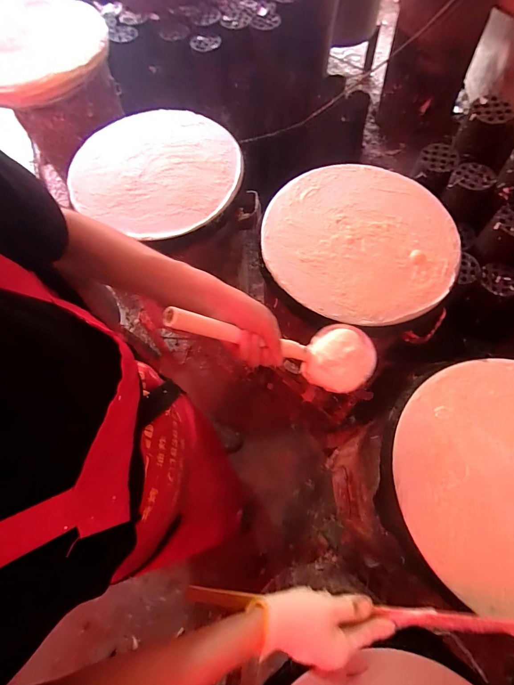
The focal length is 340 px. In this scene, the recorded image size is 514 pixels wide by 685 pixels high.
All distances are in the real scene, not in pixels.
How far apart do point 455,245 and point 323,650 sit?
26.46 inches

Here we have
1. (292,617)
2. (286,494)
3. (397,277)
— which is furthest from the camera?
(286,494)

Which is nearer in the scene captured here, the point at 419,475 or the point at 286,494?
the point at 419,475

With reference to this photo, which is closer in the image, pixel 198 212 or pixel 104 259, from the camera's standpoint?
pixel 104 259

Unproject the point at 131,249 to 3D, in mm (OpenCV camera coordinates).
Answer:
(-145, -108, 392)

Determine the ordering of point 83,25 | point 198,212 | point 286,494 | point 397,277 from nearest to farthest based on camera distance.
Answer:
point 397,277
point 198,212
point 83,25
point 286,494

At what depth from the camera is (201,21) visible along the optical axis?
1.138 m

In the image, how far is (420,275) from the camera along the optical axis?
62.7 centimetres

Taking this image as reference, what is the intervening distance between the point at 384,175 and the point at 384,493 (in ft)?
2.070

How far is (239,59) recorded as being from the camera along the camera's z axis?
3.761 feet

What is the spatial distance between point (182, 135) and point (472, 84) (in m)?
1.796

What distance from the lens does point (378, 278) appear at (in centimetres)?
61.9

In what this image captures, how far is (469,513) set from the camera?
482 millimetres

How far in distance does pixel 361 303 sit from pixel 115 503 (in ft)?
1.606

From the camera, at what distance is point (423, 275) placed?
24.73 inches

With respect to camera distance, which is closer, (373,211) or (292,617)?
(292,617)

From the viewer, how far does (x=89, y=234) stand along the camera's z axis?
386 millimetres

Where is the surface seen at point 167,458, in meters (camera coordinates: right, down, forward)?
(-0.115, 0.150, 0.438)

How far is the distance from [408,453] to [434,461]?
3.9 centimetres

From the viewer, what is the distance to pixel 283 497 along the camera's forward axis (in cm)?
121.2

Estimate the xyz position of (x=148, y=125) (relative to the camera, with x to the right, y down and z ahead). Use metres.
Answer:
(-0.258, -0.519, 0.810)

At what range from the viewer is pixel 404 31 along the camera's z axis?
1.357 m

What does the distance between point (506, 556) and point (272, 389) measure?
96.3 cm
